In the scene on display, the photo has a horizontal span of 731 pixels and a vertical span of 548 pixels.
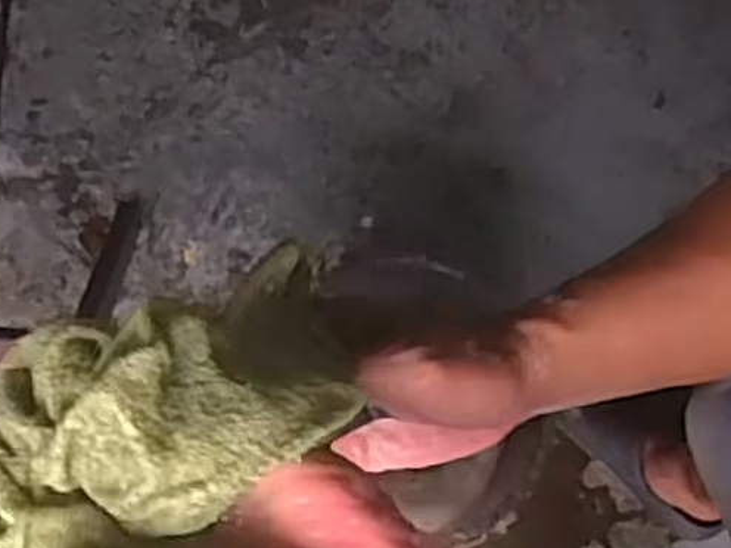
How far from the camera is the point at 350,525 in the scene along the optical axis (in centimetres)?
35.9

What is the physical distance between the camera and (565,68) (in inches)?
60.35

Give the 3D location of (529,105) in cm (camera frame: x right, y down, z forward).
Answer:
(22.4, -23.1, 149.8)

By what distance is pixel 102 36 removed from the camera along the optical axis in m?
1.484

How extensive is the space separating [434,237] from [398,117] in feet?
0.634

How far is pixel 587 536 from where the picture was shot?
133.7 cm

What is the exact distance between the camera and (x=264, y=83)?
58.23 inches

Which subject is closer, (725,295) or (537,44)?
(725,295)

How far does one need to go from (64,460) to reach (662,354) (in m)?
0.265

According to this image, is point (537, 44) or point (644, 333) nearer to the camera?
point (644, 333)

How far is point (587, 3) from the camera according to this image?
157.4cm

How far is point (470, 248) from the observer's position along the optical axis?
1.408 metres

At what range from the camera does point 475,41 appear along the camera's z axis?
5.044ft

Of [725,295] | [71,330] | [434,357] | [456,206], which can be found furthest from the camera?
[456,206]

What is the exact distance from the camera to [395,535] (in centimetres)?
36.3

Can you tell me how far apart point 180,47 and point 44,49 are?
0.615 feet

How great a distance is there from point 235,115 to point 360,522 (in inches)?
45.55

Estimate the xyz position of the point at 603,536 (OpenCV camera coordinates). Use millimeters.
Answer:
(294, 329, 1337)

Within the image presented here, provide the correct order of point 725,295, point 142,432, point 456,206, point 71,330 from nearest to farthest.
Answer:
1. point 142,432
2. point 71,330
3. point 725,295
4. point 456,206

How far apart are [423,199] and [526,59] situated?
0.281 metres

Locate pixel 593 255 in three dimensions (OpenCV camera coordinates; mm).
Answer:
(299, -23, 1440)

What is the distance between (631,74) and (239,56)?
54.8cm
